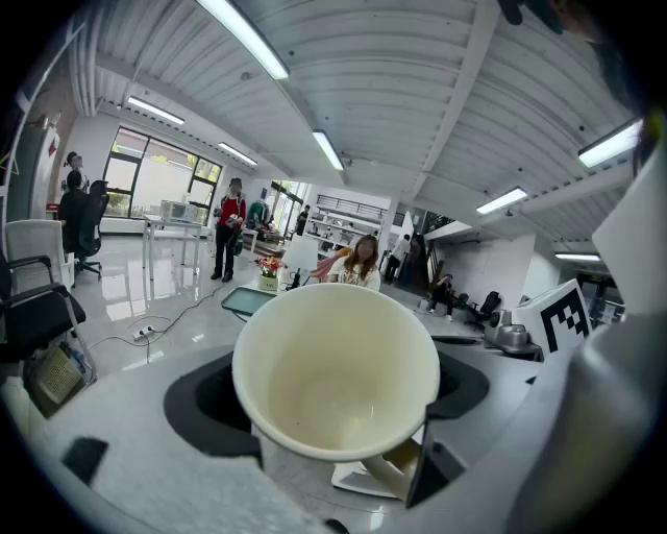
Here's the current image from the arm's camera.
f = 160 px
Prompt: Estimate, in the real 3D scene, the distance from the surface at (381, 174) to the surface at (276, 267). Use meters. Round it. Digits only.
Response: 3.5

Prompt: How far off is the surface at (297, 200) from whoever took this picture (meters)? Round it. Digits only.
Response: 5.2

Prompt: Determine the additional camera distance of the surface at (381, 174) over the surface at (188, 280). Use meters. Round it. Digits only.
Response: 1.5

